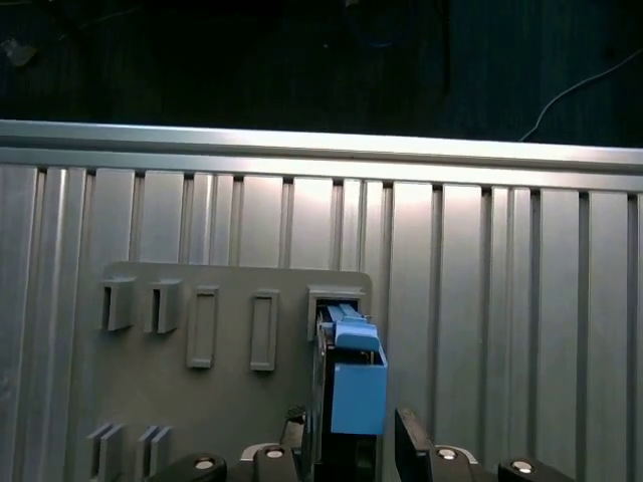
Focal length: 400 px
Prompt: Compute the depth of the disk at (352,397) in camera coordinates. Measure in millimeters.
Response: 153 millimeters

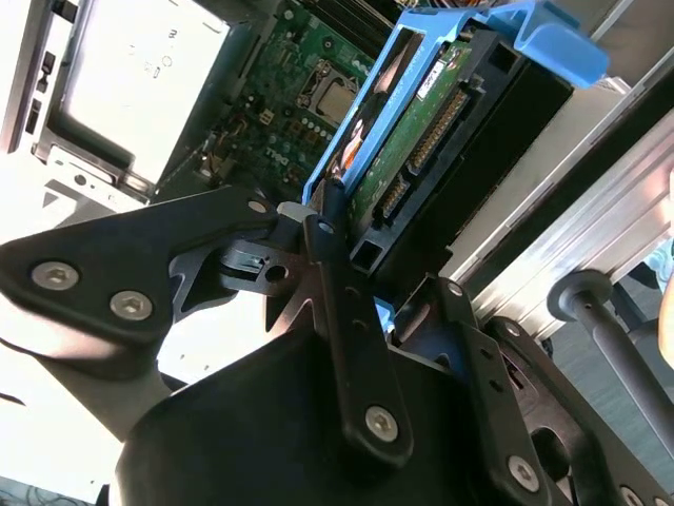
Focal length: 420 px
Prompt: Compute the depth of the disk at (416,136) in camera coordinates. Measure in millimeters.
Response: 122 millimeters

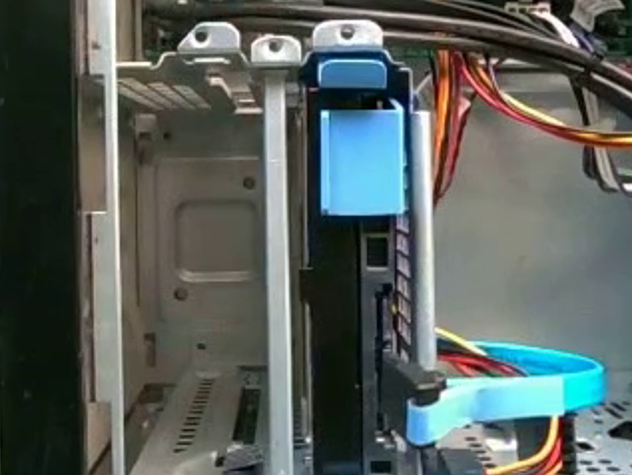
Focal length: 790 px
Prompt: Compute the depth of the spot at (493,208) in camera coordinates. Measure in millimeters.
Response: 357 millimeters

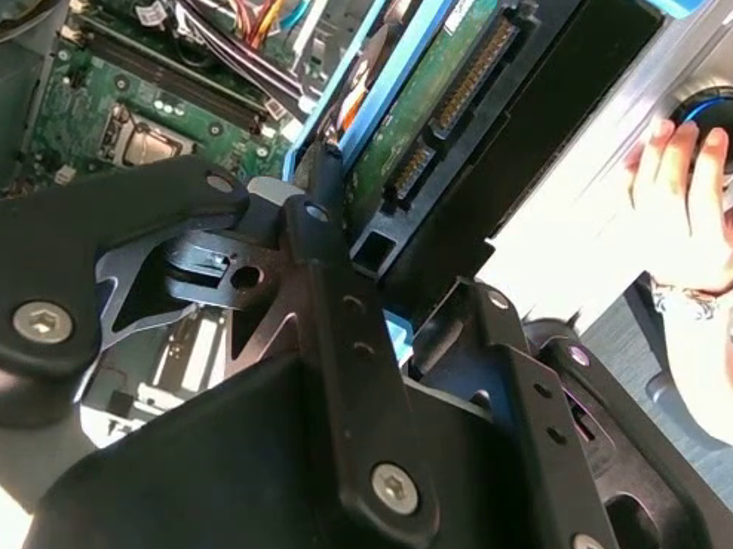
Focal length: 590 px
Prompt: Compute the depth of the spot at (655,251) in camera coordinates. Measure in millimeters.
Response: 495 millimeters

